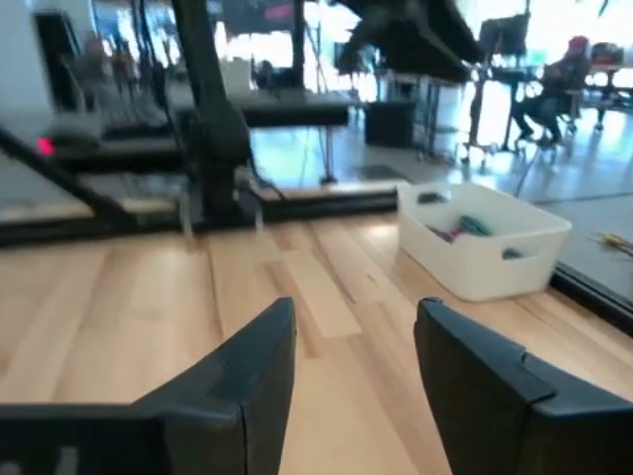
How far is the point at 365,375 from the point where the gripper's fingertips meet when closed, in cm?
27.5

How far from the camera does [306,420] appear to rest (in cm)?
31.8

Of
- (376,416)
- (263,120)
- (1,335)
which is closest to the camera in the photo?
(376,416)

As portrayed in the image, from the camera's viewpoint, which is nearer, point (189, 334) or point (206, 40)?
point (189, 334)

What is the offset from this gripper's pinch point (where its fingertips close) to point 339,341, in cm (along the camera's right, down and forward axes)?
(1.1, 8.0, 29.9)

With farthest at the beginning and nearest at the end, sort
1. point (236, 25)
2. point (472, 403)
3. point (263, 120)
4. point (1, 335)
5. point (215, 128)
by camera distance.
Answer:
point (236, 25) → point (263, 120) → point (215, 128) → point (1, 335) → point (472, 403)

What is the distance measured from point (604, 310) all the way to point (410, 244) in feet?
0.75

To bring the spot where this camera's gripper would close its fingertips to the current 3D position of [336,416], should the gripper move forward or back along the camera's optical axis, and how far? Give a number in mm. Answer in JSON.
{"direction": "forward", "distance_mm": 214}

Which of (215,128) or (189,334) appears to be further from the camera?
(215,128)

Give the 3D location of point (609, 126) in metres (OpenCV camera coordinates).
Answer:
(2.824, -1.073, 4.058)

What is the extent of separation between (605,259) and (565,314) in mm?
2329

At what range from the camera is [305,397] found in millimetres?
339

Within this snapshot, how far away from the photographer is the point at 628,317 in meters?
0.42

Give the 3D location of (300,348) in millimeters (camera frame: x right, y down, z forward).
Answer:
(-15, 103, 397)

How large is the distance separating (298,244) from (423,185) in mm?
201

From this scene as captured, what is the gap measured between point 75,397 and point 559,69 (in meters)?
4.88

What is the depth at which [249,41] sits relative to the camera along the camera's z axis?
1142 mm

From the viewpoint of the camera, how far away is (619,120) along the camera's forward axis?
157.66 inches

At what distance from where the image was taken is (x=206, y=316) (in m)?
0.44

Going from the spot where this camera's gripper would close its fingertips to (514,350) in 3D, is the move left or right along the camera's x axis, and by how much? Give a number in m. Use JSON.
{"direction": "right", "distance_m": 0.024}

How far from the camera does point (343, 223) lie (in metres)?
0.68

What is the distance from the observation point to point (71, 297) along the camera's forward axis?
1.541ft

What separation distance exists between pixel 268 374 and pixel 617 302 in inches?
19.64

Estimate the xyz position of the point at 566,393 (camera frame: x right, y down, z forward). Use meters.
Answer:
(0.036, 0.022, 0.061)

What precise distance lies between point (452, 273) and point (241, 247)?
28.2 centimetres

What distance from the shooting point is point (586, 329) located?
43.1cm

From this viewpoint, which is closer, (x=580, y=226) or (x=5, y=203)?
(x=5, y=203)
